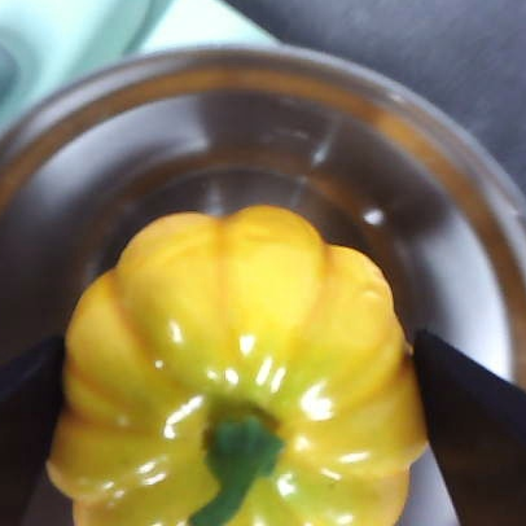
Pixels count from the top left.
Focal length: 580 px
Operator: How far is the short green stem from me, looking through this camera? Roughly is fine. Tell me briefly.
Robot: The estimated depth of the short green stem from the camera is 88 millimetres.
